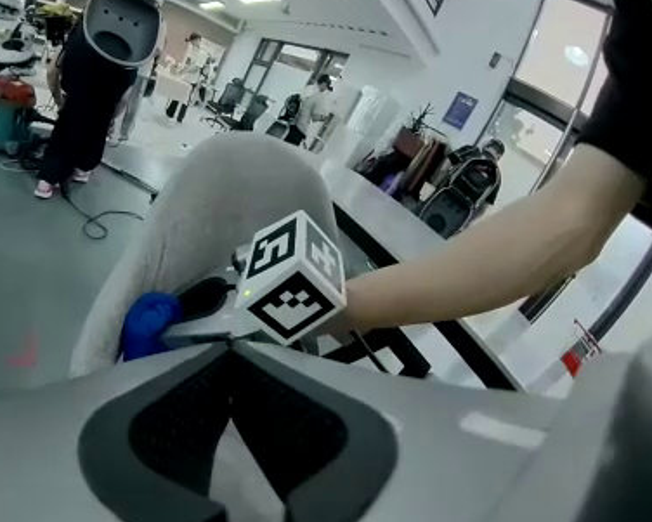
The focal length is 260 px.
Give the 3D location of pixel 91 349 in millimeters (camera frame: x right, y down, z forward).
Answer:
(-180, 81, 153)

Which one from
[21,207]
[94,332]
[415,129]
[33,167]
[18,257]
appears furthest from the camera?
[415,129]

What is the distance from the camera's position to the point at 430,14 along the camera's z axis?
247.7 centimetres

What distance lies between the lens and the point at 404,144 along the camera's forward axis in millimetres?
2846

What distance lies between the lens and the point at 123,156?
146.7cm

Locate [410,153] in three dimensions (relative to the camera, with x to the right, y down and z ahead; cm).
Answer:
(97.7, -114.8, 286.5)

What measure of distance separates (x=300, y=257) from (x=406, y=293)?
0.116m

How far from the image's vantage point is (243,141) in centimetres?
30.0

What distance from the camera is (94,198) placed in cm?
100.0

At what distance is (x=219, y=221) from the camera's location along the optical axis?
0.316 m

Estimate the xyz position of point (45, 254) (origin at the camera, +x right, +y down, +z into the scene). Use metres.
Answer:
(-1.051, 0.012, 0.636)

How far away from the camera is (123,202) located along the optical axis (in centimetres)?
113.9

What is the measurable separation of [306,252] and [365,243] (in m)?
0.340

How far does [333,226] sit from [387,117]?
353.7 cm

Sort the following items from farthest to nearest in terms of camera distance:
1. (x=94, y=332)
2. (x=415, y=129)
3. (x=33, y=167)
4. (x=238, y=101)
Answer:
(x=238, y=101), (x=415, y=129), (x=33, y=167), (x=94, y=332)

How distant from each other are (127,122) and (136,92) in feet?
1.120

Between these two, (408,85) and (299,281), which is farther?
(408,85)

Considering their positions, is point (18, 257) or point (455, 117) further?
point (455, 117)

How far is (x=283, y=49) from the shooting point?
453.2 cm

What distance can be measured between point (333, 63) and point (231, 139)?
5.125 metres

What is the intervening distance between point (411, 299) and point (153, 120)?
4.322 metres

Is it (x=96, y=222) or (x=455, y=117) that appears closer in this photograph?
(x=96, y=222)

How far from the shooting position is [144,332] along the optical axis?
213mm
